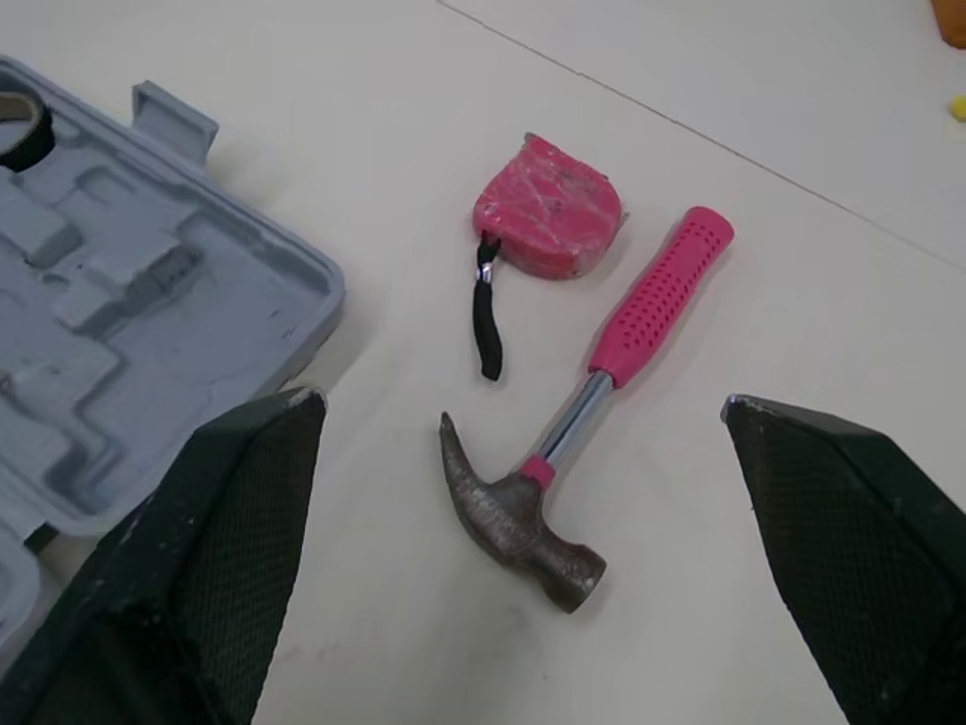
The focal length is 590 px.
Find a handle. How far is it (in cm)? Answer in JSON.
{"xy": [639, 325], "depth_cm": 23.0}
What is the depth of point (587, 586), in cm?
18.3
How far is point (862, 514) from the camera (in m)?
0.067
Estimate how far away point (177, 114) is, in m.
0.223
